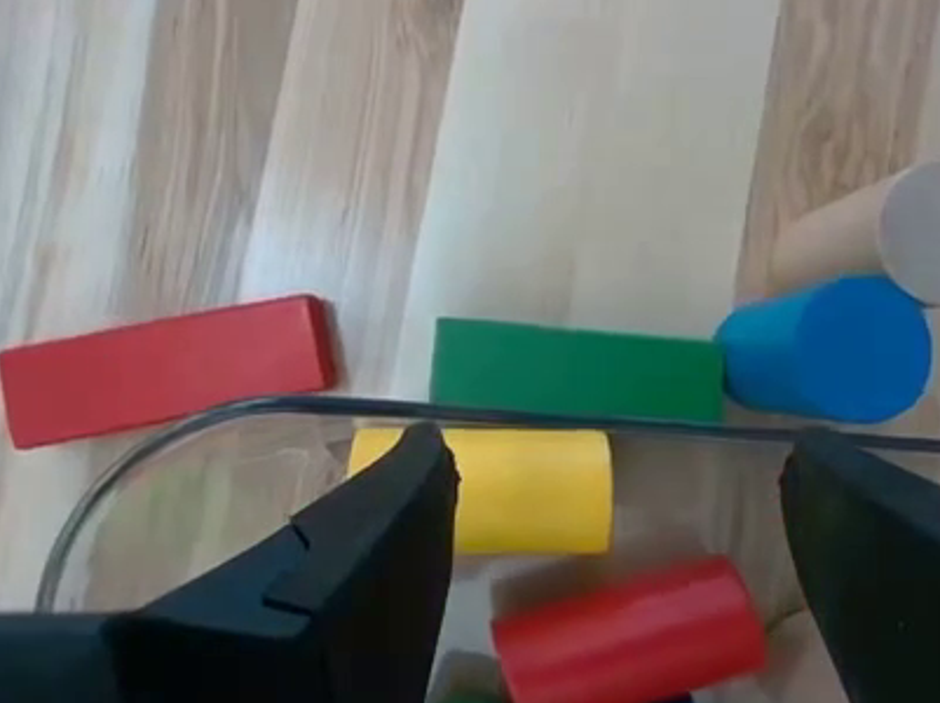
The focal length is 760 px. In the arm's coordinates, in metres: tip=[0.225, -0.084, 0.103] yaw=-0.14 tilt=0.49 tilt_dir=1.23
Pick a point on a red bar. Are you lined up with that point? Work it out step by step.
Red bar: at (165, 369)
Going straight down, the gripper lands at: (561, 455)
Offset right in the image ≈ -0.095 m
Offset up in the image ≈ 0.021 m
Image right, in the arm's axes = (cos(yaw), sin(yaw)) = (cos(-0.14), sin(-0.14)) = (0.990, -0.140)
Image up, in the arm's axes = (-sin(yaw), cos(yaw)) = (0.140, 0.990)
Move = offset right × image right + offset up × image up = -0.095 × (0.990, -0.140) + 0.021 × (0.140, 0.990) = (-0.091, 0.034) m
Target = tip + move = (0.225, -0.084) + (-0.091, 0.034) = (0.134, -0.050) m
Length of the move = √((-0.091)² + 0.034²) = 0.097 m
Lined up (within 0.02 m)? 0.097 ≥ 0.02, so no
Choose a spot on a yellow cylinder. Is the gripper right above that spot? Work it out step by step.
Yellow cylinder: at (502, 488)
Going straight down, the gripper lands at: (561, 455)
Offset right in the image ≈ -0.014 m
Offset up in the image ≈ -0.007 m
Image right, in the arm's axes = (cos(yaw), sin(yaw)) = (cos(-0.14), sin(-0.14)) = (0.990, -0.140)
Image up, in the arm's axes = (-sin(yaw), cos(yaw)) = (0.140, 0.990)
Move = offset right × image right + offset up × image up = -0.014 × (0.990, -0.140) + (-0.007) × (0.140, 0.990) = (-0.015, -0.005) m
Target = tip + move = (0.225, -0.084) + (-0.015, -0.005) = (0.210, -0.089) m
Length of the move = √((-0.015)² + (-0.005)²) = 0.016 m
Lined up (within 0.02 m)? 0.016 < 0.02, so yes
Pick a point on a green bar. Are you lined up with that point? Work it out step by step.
Green bar: at (575, 369)
Going straight down, the gripper lands at: (561, 455)
Offset right in the image ≈ 0.005 m
Offset up in the image ≈ 0.021 m
Image right, in the arm's axes = (cos(yaw), sin(yaw)) = (cos(-0.14), sin(-0.14)) = (0.990, -0.140)
Image up, in the arm's axes = (-sin(yaw), cos(yaw)) = (0.140, 0.990)
Move = offset right × image right + offset up × image up = 0.005 × (0.990, -0.140) + 0.021 × (0.140, 0.990) = (0.008, 0.020) m
Target = tip + move = (0.225, -0.084) + (0.008, 0.020) = (0.233, -0.064) m
Length of the move = √(0.008² + 0.020²) = 0.022 m
Lined up (within 0.02 m)? 0.022 ≥ 0.02, so no
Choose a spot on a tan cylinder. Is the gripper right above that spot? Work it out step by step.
Tan cylinder: at (913, 237)
Going straight down, the gripper lands at: (561, 455)
Offset right in the image ≈ 0.067 m
Offset up in the image ≈ 0.044 m
Image right, in the arm's axes = (cos(yaw), sin(yaw)) = (cos(-0.14), sin(-0.14)) = (0.990, -0.140)
Image up, in the arm's axes = (-sin(yaw), cos(yaw)) = (0.140, 0.990)
Move = offset right × image right + offset up × image up = 0.067 × (0.990, -0.140) + 0.044 × (0.140, 0.990) = (0.072, 0.034) m
Target = tip + move = (0.225, -0.084) + (0.072, 0.034) = (0.297, -0.050) m
Length of the move = √(0.072² + 0.034²) = 0.080 m
Lined up (within 0.02 m)? 0.080 ≥ 0.02, so no
